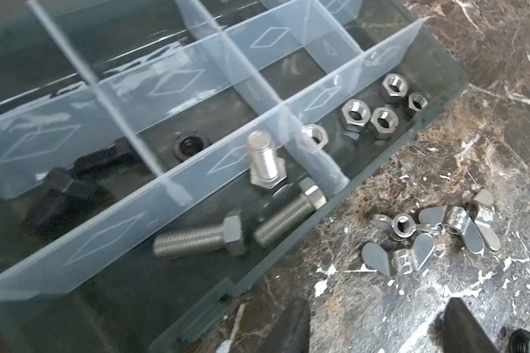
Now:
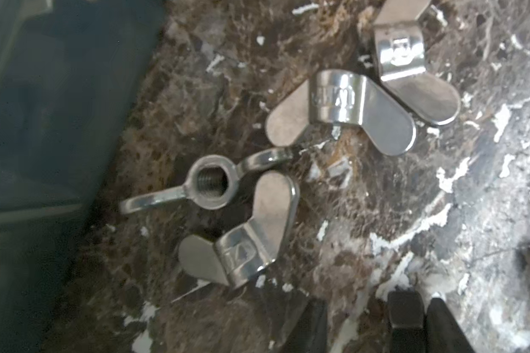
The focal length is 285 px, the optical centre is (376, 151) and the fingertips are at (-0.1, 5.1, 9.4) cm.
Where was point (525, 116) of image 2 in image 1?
[516, 266]
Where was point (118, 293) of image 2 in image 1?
[320, 253]
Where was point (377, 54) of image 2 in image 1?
[478, 211]
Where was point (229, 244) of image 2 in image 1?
[399, 255]
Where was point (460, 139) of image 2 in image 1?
[490, 262]
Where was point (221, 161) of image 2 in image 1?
[410, 219]
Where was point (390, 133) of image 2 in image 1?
[474, 243]
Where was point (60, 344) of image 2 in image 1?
[279, 265]
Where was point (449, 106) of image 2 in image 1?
[496, 245]
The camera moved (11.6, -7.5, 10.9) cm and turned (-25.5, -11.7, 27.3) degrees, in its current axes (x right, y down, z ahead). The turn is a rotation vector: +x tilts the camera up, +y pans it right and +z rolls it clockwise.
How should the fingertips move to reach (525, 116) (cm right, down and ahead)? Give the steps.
Match in image 1: (516, 266)
Lens distortion: small
Without the rotation = (516, 266) rotated by (25.5, 11.7, -27.3) degrees = (604, 45)
Disparity in x = 604 − 525 = 79 px
Pixels from centre = 604 − 376 = 228 px
Depth = (focal length × move right − pixels from centre × move ahead) ÷ disparity = (285 × 11.6 − 228 × 10.9) ÷ 79 = (3306 − 2485.2) ÷ 79 = 820.8 ÷ 79 = 10.4 cm
Right of the camera = (x − centre x) × depth ÷ focal length = (525 − 376) × 10.4 ÷ 285 = 5.4 cm
Down from the camera = (y − centre y) × depth ÷ focal length = (116 − 151) × 10.4 ÷ 285 = -1.3 cm
Offset = (right, down, depth) − fingertips = (5.4, -1.3, 10.4) − (-0.1, 5.1, 9.4) = (5.5, -6.4, 1.0) cm
Between the fingers? no
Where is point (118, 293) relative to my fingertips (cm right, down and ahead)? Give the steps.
Match in image 1: (320, 253)
Lens distortion: small
Without the rotation = (320, 253) rotated by (25.5, 11.7, -27.3) degrees = (400, 126)
Disparity in x = 400 − 118 = 282 px
Pixels from centre = 400 − 376 = 24 px
Depth = (focal length × move right − pixels from centre × move ahead) ÷ disparity = (285 × 11.6 − 24 × 10.9) ÷ 282 = (3306 − 261.6) ÷ 282 = 3044.4 ÷ 282 = 10.8 cm
Right of the camera ≈ -9.8 cm
Down from the camera ≈ 5.0 cm
Offset = (right, down, depth) − fingertips = (-9.8, 5.0, 10.8) − (-0.1, 5.1, 9.4) = (-9.7, -0.1, 1.4) cm
Between the fingers? no
